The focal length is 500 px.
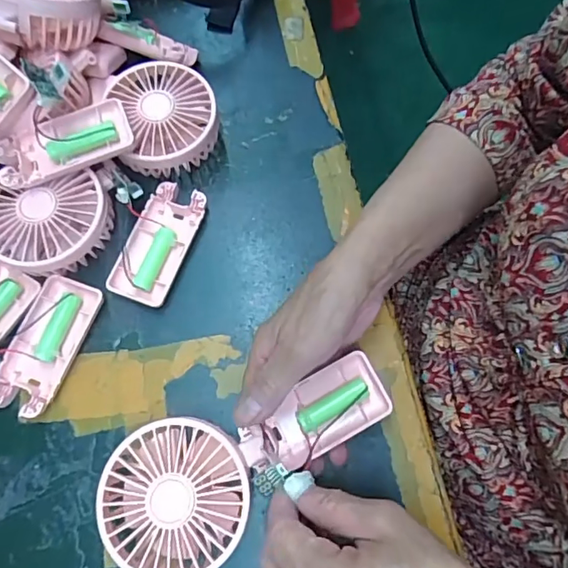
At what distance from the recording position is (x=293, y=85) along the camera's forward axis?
427 millimetres

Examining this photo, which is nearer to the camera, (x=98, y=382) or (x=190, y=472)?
(x=190, y=472)

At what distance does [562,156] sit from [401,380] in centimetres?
17.9

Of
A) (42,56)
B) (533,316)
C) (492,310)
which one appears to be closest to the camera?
(533,316)

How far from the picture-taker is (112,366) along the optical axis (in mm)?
362

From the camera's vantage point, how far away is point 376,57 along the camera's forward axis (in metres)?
1.358

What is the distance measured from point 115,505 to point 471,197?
294 mm

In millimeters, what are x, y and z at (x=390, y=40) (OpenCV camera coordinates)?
(296, -675, 1340)

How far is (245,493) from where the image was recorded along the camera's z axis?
0.975ft

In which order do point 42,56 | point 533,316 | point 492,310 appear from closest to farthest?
point 533,316, point 492,310, point 42,56

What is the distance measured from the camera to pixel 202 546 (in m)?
0.290

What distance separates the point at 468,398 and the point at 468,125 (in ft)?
0.618

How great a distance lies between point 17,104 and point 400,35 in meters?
1.246

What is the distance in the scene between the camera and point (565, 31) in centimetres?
27.5

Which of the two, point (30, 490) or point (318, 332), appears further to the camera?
point (30, 490)

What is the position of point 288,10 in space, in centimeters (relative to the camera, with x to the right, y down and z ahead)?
(0.5, -25.7, 45.2)

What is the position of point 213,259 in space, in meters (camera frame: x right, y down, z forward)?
(-0.054, -0.020, 0.385)

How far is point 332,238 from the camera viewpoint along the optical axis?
386 millimetres

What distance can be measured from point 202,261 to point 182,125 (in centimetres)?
10.4

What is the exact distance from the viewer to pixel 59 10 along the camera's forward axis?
0.340 meters

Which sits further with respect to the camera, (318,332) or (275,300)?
(275,300)

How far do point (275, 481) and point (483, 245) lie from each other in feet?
0.760

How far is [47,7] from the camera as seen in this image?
0.334m
